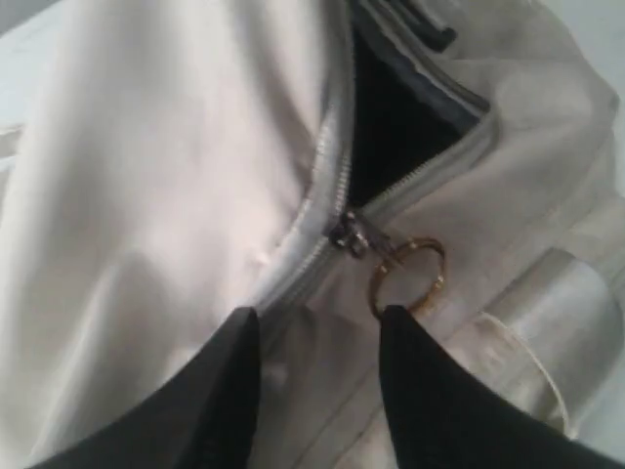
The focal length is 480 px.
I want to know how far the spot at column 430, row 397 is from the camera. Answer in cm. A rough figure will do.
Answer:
8 centimetres, roughly.
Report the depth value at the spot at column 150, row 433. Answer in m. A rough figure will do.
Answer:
0.07 metres from the camera.
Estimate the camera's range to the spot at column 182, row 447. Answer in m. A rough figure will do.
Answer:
Its depth is about 0.06 metres.
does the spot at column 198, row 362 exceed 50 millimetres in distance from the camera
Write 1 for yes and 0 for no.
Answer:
1
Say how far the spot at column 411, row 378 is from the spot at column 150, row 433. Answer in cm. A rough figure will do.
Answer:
Looks like 5 centimetres.
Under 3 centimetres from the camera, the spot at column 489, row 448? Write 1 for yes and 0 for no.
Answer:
0
